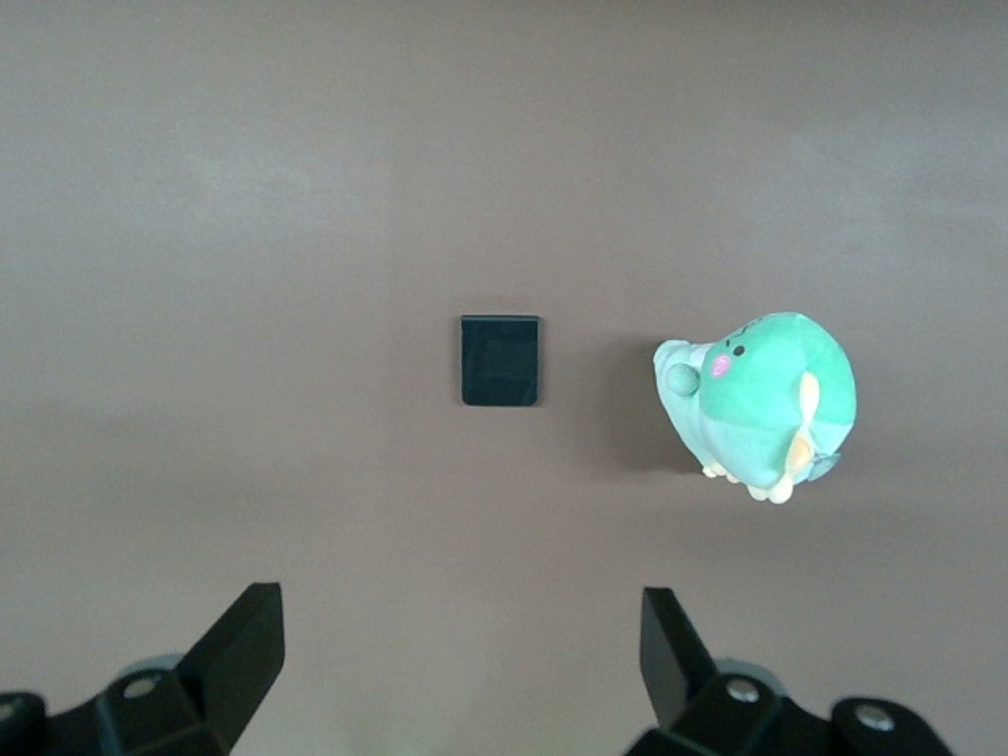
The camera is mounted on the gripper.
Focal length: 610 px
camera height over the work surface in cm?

57.4 cm

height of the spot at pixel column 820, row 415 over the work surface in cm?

18.1 cm

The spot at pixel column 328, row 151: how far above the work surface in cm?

0.0 cm

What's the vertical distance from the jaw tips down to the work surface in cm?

42.1 cm

